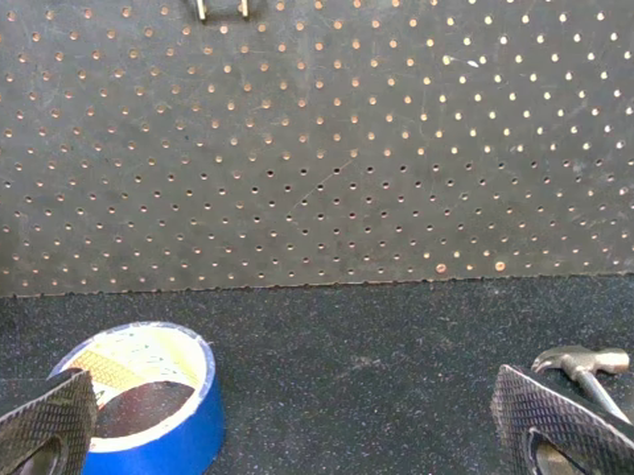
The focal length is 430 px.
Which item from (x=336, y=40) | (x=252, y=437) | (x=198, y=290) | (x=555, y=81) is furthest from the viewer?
(x=198, y=290)

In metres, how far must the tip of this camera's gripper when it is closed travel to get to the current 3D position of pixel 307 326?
0.237

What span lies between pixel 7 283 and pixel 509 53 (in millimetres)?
438

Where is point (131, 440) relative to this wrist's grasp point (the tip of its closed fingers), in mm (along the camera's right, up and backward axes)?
(-80, -61, -93)

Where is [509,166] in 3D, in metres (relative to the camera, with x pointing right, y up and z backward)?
(0.146, 0.054, -0.337)

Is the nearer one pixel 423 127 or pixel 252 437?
pixel 252 437

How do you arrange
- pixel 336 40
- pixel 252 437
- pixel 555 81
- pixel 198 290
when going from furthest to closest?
1. pixel 198 290
2. pixel 555 81
3. pixel 336 40
4. pixel 252 437

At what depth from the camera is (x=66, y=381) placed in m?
0.084

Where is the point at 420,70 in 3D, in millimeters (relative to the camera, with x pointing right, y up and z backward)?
(71, 115, -303)

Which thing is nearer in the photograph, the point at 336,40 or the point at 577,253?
the point at 336,40

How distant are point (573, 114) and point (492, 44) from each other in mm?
83

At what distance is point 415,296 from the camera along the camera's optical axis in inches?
14.33

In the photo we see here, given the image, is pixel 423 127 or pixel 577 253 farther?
pixel 577 253

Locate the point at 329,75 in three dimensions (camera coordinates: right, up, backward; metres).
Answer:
(0.008, 0.112, -0.300)

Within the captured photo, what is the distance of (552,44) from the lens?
0.301 metres

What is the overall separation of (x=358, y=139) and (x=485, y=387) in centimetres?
19.0

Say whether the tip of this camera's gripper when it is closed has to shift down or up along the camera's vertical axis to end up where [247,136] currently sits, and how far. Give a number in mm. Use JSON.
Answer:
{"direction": "up", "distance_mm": 106}

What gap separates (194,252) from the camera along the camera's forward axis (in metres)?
0.357

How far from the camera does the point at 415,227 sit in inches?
14.01

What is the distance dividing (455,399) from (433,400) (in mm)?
13

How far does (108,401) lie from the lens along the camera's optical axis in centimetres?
27.0

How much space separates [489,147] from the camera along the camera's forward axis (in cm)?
33.0

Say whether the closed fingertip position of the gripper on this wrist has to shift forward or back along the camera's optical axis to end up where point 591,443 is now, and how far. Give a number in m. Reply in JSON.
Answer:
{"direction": "back", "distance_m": 0.029}

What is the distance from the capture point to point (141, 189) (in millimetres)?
330

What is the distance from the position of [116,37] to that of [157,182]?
0.103 metres

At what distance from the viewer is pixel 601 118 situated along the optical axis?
0.325 meters

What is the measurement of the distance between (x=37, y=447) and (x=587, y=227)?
1.315 ft
